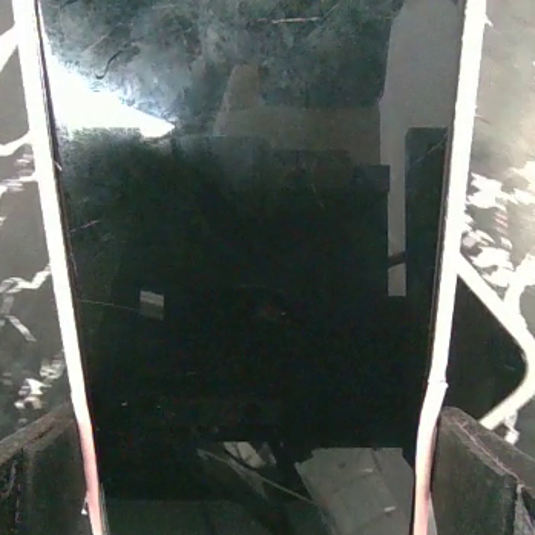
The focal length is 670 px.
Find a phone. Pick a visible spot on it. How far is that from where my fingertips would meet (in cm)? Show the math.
Where the fingertips would meet: at (258, 422), depth ≈ 14.9 cm
Phone: at (250, 131), depth ≈ 11.3 cm
Forward = object depth - fingertip depth = 11.3 - 14.9 = -3.6 cm
Right of the fingertips ≈ 0.0 cm
Down from the fingertips ≈ -5.4 cm
Straight-line distance = √(forward² + right² + down²) = √((-3.6)² + 0.0² + (-5.4)²) = 6.5 cm
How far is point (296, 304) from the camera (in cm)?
12.6
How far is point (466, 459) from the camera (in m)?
0.116
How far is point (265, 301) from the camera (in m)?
0.125
